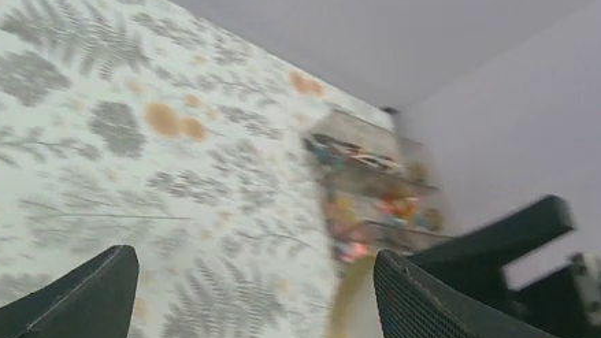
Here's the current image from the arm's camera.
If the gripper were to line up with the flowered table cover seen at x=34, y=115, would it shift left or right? For the flowered table cover seen at x=34, y=115, it's left.
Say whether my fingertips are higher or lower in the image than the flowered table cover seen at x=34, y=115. The fingertips are lower in the image.
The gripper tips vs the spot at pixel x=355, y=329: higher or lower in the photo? The gripper tips are higher in the photo.
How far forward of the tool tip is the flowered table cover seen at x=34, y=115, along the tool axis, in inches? Around 10.1 inches to go.
